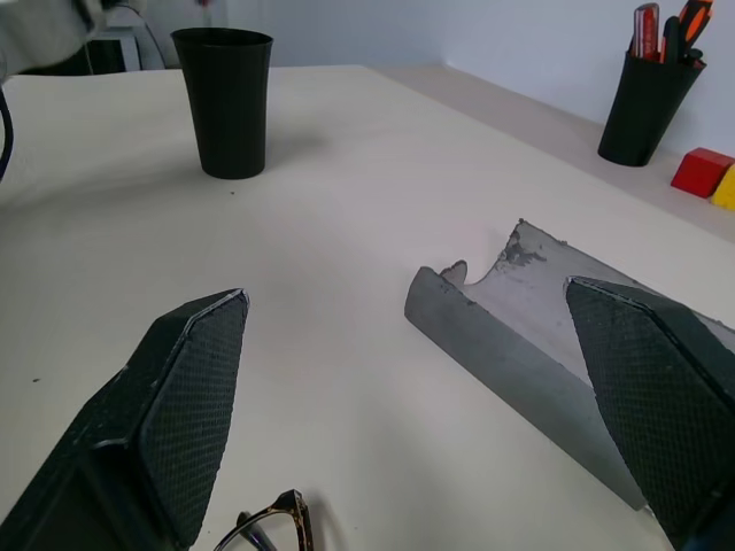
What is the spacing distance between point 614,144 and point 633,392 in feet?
1.91

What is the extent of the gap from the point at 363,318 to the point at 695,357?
0.750ft

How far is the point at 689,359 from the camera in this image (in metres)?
0.07

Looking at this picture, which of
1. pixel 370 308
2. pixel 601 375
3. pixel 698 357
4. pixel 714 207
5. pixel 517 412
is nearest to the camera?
pixel 698 357

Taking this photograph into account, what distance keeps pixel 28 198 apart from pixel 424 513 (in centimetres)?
37.6

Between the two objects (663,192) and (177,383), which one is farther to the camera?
(663,192)

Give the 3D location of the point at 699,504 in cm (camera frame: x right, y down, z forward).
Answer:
(4.6, 3.2, 6.3)

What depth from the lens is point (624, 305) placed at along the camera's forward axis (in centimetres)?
8.0

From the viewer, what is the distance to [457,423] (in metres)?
0.23

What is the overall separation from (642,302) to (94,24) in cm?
32.9

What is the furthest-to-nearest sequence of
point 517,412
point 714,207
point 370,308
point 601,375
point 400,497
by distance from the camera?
point 714,207
point 370,308
point 517,412
point 400,497
point 601,375

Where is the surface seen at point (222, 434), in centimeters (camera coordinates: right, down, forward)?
(-2.6, 2.9, 8.2)

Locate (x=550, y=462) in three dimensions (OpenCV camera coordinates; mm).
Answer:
(90, 91, 219)

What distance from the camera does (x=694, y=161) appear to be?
50.5 centimetres

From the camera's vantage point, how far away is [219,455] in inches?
3.17

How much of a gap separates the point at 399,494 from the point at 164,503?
0.16 metres

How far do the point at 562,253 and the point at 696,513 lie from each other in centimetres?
26.2

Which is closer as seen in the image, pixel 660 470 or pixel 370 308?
pixel 660 470

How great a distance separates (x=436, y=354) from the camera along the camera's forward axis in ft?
0.89

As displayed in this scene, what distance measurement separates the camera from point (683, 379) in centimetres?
6.5

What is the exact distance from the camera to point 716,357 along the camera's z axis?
0.07m

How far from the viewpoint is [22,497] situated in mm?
52
